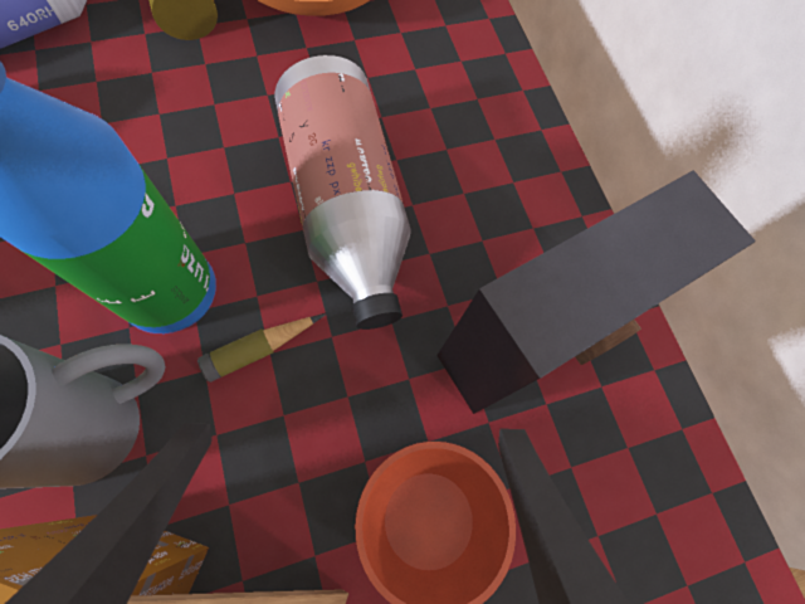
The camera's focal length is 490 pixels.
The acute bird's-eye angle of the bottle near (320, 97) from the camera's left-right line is 76°.
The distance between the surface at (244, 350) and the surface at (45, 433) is 0.113 m.
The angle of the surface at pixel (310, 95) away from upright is 70°.
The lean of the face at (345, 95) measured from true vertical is 71°.
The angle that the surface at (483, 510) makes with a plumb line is 30°.
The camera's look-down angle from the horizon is 70°.
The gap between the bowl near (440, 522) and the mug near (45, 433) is 0.132 m.
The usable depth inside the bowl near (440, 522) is 0.031 m.
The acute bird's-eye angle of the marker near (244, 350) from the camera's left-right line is 28°.
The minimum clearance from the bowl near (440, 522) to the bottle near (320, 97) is 0.078 m.
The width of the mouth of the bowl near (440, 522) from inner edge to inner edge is 0.081 m.
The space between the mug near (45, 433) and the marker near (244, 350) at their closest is 0.022 m.
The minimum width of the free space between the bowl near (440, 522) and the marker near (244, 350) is 0.103 m.
